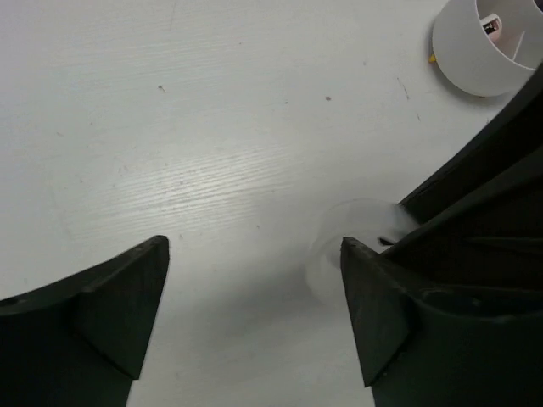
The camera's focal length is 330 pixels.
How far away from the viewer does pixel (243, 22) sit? 41.7 cm
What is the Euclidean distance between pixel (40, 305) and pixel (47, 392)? 2.0 cm
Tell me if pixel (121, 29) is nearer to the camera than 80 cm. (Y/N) Y
